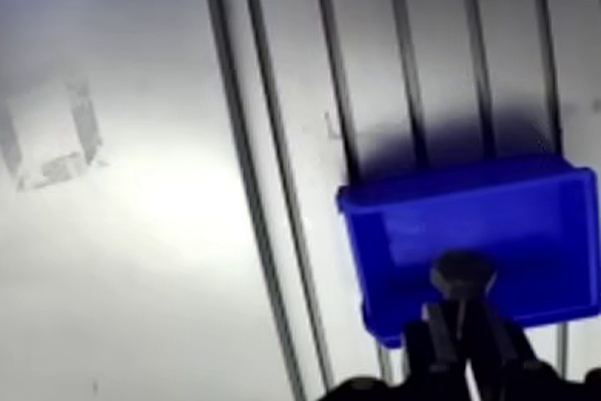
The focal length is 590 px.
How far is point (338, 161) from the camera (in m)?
0.425
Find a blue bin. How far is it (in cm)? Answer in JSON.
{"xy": [507, 208], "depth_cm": 42.9}
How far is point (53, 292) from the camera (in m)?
0.470
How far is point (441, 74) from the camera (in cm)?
39.6
